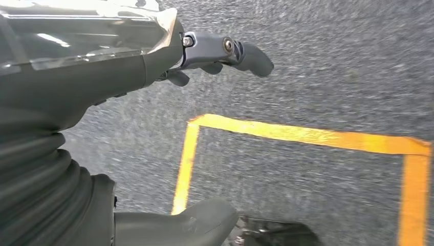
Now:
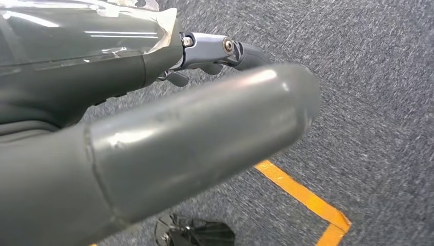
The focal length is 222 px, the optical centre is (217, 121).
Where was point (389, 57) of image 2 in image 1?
out of view
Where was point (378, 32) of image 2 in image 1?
out of view
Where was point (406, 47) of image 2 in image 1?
out of view
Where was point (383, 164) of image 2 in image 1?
out of view
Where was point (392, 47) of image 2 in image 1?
out of view
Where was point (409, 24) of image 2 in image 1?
out of view
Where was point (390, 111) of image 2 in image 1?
out of view
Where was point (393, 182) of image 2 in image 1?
out of view
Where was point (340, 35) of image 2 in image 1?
out of view
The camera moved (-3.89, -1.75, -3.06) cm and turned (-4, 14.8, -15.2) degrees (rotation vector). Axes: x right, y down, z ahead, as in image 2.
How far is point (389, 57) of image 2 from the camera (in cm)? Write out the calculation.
In image 1: out of view, so can't triangulate
Depth by eye ≈ 32.6 cm
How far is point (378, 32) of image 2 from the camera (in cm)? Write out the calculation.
In image 1: out of view, so can't triangulate
Depth by eye ≈ 33.5 cm
